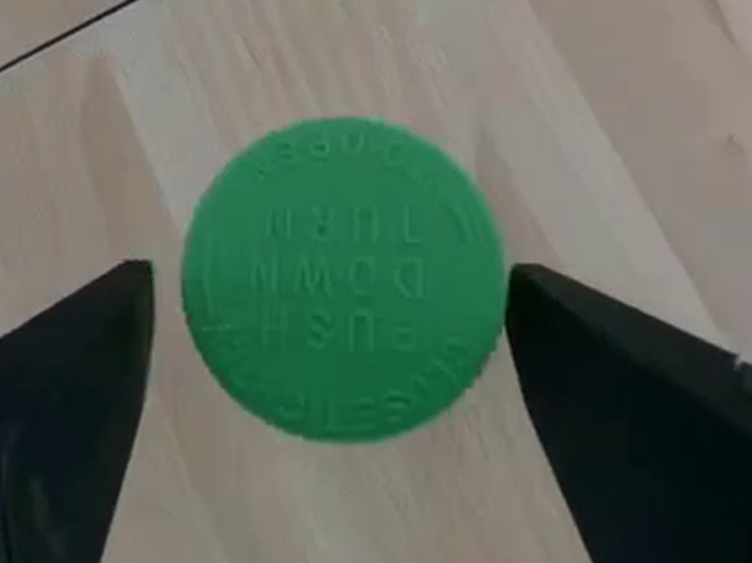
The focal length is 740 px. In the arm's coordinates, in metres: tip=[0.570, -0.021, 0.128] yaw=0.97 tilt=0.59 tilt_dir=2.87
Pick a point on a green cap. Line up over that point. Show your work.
Green cap: at (344, 248)
Where the gripper would land: (338, 303)
Gap right in the picture ≈ 0.002 m
Gap up in the picture ≈ 0.008 m
Picture right, in the arm's axes = (cos(yaw), sin(yaw)) = (cos(0.97), sin(0.97)) = (0.565, 0.825)
Picture up, in the arm's axes = (-sin(yaw), cos(yaw)) = (-0.825, 0.565)
Move = gap right × picture right + gap up × picture up = 0.002 × (0.565, 0.825) + 0.008 × (-0.825, 0.565) = (-0.005, 0.006) m
New position = tip + move = (0.570, -0.021) + (-0.005, 0.006) = (0.565, -0.015) m
Length of the move = √((-0.005)² + 0.006²) = 0.008 m
Lined up already (within 0.02 m)? 0.008 < 0.02, so yes
